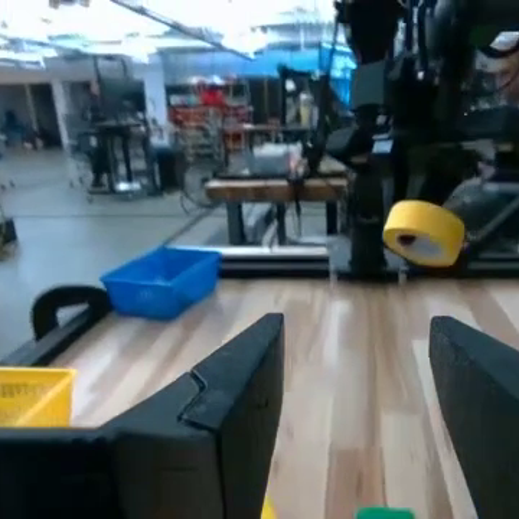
(1) Across, is the roll near [424, 231] bigger than 1 inch? (Y/N)
Solution: Y.
